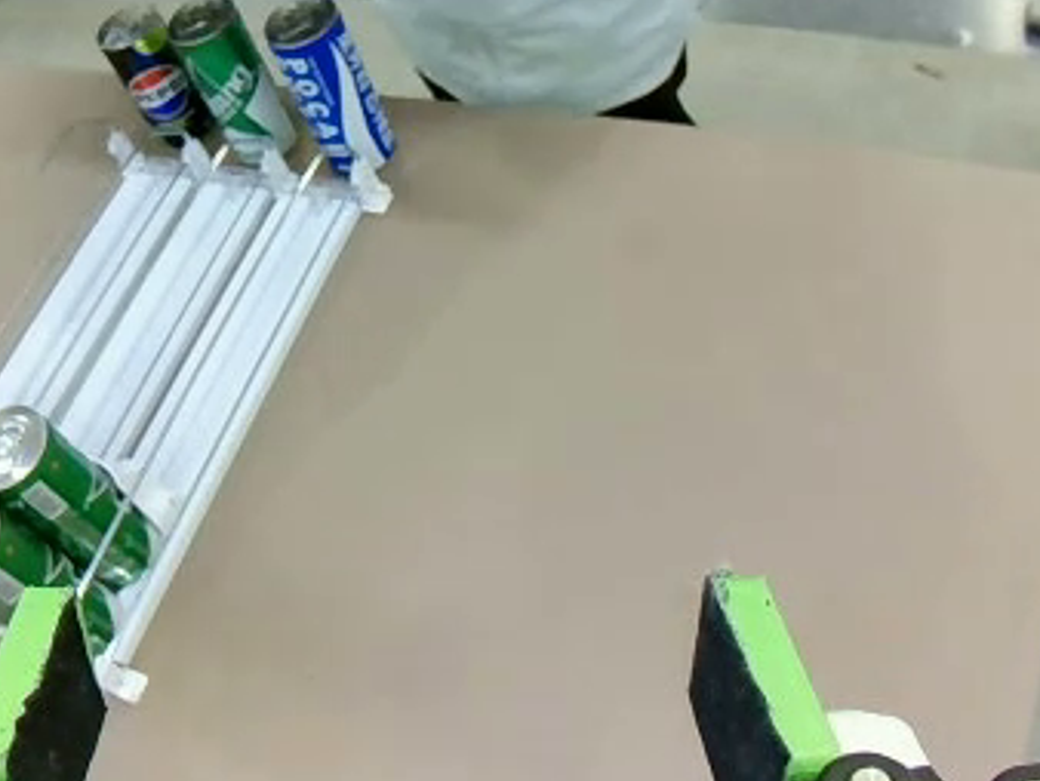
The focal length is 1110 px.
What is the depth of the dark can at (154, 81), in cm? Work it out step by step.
True span ≈ 10.8 cm
Edges: (121, 10), (181, 138)
Apparent span = √((181 - 121)² + (138 - 10)²) = 141 px
Depth = focal length × true span / apparent span = 1110 × 10.8 / 141 = 85.0 cm
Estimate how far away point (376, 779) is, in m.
0.53
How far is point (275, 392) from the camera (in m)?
0.70
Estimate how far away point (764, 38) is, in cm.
205.9
